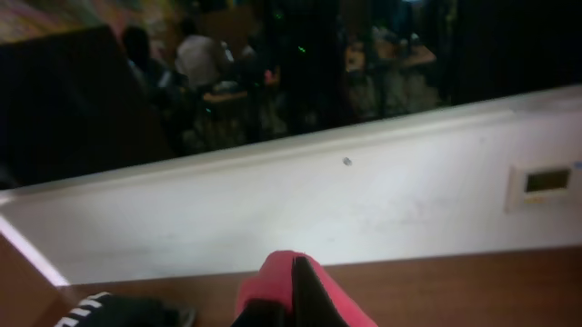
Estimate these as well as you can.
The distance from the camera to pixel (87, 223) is 33.9 in.
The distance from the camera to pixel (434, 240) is 29.5 in.
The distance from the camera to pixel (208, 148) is 29.6 in.
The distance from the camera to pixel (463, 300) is 26.1 in.
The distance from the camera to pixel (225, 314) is 30.9 in.
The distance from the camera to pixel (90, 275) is 39.4 in.
